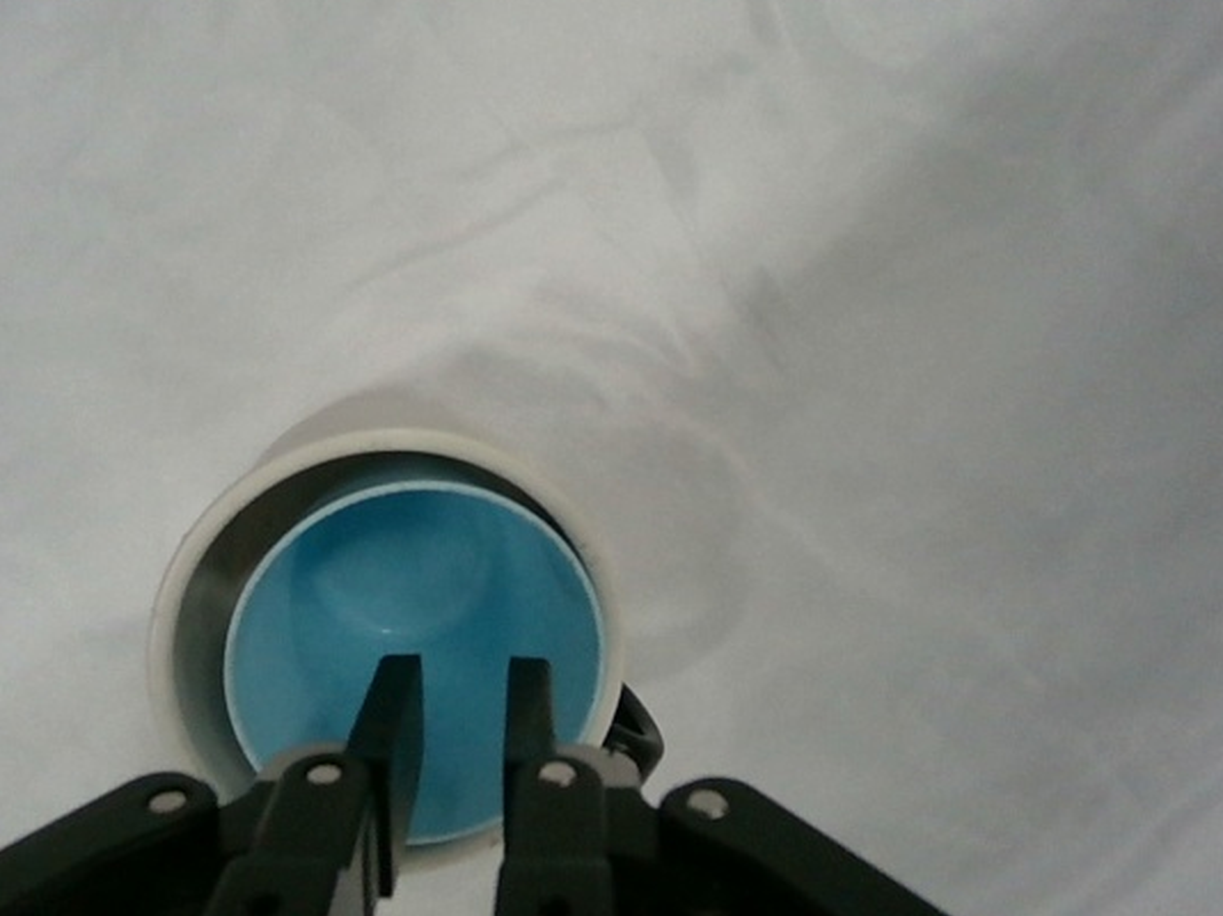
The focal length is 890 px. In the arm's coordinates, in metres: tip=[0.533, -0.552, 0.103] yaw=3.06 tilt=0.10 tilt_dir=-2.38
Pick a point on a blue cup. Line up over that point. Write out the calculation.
Blue cup: at (422, 564)
Where the gripper would land: (461, 657)
Gap right in the picture ≈ -0.010 m
Gap up in the picture ≈ 0.022 m
Picture right, in the arm's axes = (cos(yaw), sin(yaw)) = (cos(3.06), sin(3.06)) = (-0.997, 0.082)
Picture up, in the arm's axes = (-sin(yaw), cos(yaw)) = (-0.082, -0.997)
Move = gap right * picture right + gap up * picture up = -0.010 * (-0.997, 0.082) + 0.022 * (-0.082, -0.997) = (0.008, -0.023) m
New position = tip + move = (0.533, -0.552) + (0.008, -0.023) = (0.541, -0.575) m
Length of the move = sqrt(0.008^2 + (-0.023)^2) = 0.024 m
Lined up already (within 0.02 m)? 0.024 >= 0.02, so no
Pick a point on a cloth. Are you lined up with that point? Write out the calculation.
Cloth: at (793, 193)
Where the gripper would land: (461, 657)
Gap right in the picture ≈ 0.099 m
Gap up in the picture ≈ 0.124 m
Picture right, in the arm's axes = (cos(yaw), sin(yaw)) = (cos(3.06), sin(3.06)) = (-0.997, 0.082)
Picture up, in the arm's axes = (-sin(yaw), cos(yaw)) = (-0.082, -0.997)
Move = gap right * picture right + gap up * picture up = 0.099 * (-0.997, 0.082) + 0.124 * (-0.082, -0.997) = (-0.109, -0.116) m
New position = tip + move = (0.533, -0.552) + (-0.109, -0.116) = (0.424, -0.668) m
Length of the move = sqrt((-0.109)^2 + (-0.116)^2) = 0.159 m
Lined up (within 0.02 m)? 0.159 >= 0.02, so no
